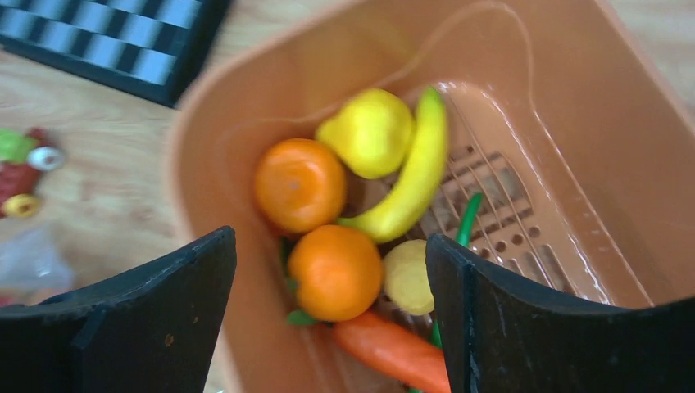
Suppose a hand presses on the camera-view left side of the yellow banana near (392,217) and shoves it sideways; will the yellow banana near (392,217) go toward the gripper or away from the gripper?
A: toward the gripper B: away from the gripper
-> B
If you crop this photo from the top edge downward, is the yellow fruit near (368,133) the last of the two to be cut away, compared with the yellow banana near (392,217)?
A: no B: yes
-> A
Would a line sliding down from the top of the photo reach the yellow fruit near (368,133) before the yellow banana near (392,217)?
A: no B: yes
-> B
